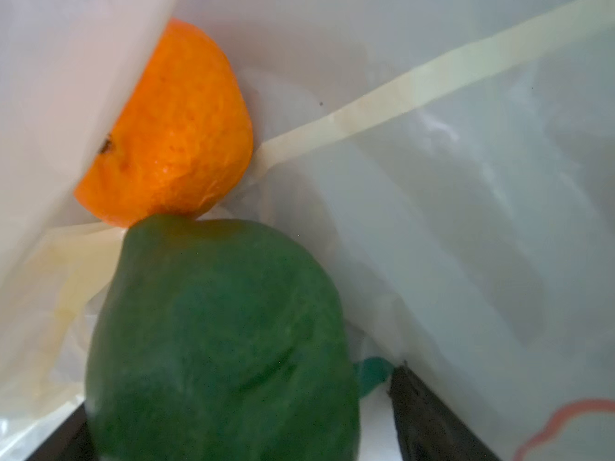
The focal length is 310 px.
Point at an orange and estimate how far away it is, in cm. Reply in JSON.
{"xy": [177, 130], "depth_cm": 8.3}
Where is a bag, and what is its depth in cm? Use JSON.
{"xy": [504, 179], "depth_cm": 8.0}
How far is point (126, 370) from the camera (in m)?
0.06
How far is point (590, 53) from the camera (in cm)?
7.1
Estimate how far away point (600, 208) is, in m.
0.07
